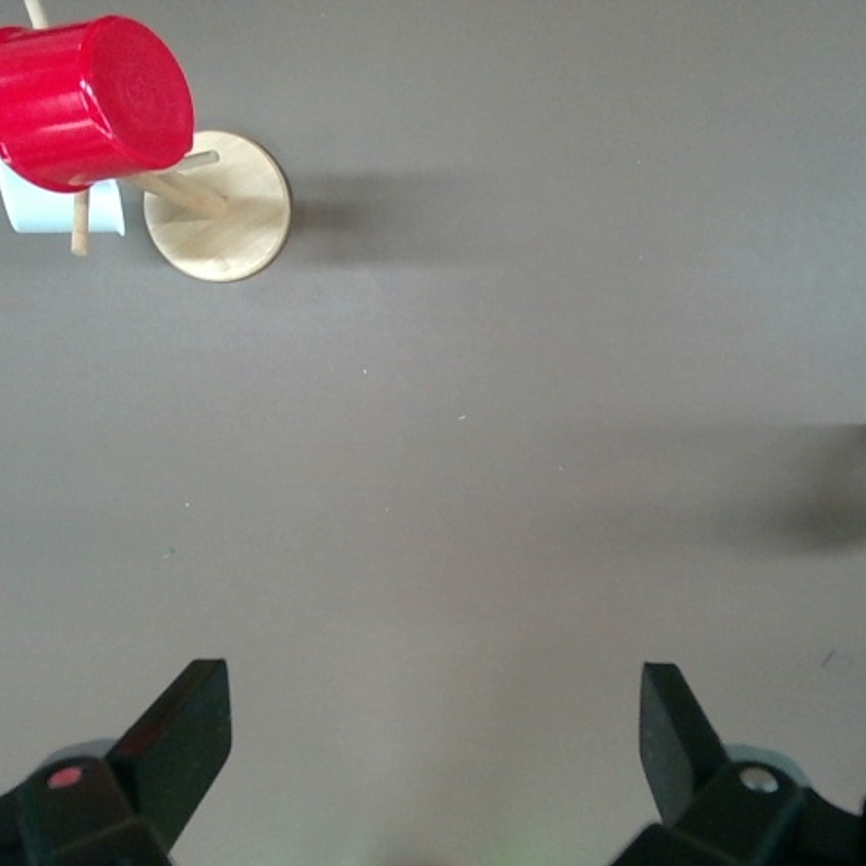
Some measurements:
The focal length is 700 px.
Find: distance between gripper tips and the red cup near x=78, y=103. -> roughly 30.2 centimetres
